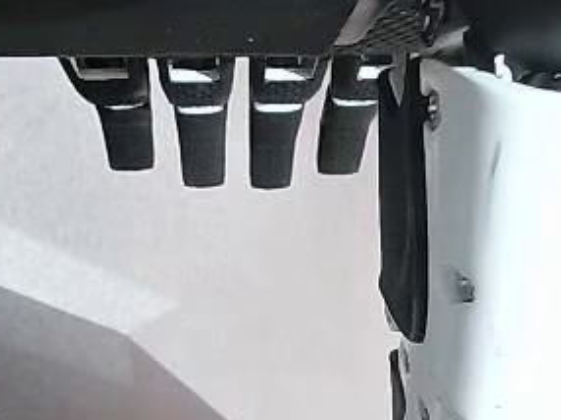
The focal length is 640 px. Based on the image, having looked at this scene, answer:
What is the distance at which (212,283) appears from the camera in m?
0.759

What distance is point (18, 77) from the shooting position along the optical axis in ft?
1.878

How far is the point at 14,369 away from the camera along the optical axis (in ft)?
1.238

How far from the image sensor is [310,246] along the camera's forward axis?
873 mm

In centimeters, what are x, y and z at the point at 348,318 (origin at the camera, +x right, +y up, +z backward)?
(9.8, -16.2, -95.0)

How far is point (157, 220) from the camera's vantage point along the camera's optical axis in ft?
2.276

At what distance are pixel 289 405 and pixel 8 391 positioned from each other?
58.8 cm

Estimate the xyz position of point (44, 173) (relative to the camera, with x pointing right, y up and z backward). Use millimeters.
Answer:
(-227, 35, -597)

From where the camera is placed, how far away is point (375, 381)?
39.88 inches

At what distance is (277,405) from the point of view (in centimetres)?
86.0

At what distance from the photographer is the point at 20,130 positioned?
0.577 meters

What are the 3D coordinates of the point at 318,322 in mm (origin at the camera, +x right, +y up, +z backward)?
(52, -160, -903)

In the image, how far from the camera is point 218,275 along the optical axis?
76.5 cm
